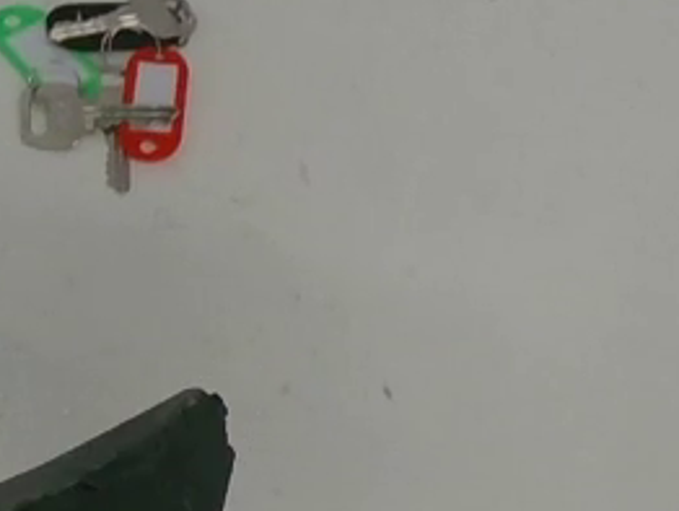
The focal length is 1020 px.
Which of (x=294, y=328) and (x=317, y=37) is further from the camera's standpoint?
(x=317, y=37)

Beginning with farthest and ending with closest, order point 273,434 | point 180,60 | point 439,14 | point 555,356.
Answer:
point 439,14 → point 180,60 → point 555,356 → point 273,434

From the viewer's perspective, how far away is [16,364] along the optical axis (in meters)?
0.35

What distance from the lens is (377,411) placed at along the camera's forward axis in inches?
14.09

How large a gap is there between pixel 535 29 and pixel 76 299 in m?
0.22

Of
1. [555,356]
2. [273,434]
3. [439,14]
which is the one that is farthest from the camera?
[439,14]

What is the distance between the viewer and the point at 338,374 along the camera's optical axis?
0.36m

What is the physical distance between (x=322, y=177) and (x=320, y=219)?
1.8 centimetres

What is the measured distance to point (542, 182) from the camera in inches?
16.11

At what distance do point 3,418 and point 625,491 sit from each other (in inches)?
8.28

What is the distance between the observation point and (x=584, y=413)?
0.37m

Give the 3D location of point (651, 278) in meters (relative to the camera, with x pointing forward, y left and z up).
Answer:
(0.398, -0.126, -0.009)

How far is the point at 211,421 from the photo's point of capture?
14.5 centimetres

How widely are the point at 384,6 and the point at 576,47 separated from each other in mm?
86

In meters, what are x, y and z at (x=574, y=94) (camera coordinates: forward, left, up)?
(0.431, -0.101, 0.070)

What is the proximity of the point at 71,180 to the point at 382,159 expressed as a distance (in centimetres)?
11.2

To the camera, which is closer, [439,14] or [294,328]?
[294,328]

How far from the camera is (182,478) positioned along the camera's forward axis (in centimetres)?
13.5

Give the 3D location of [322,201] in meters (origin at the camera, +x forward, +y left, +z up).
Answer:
(0.390, 0.005, 0.020)

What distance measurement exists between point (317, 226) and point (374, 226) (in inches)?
0.84

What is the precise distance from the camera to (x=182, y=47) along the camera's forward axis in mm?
409

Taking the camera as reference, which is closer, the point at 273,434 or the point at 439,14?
the point at 273,434

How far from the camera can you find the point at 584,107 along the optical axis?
429 mm
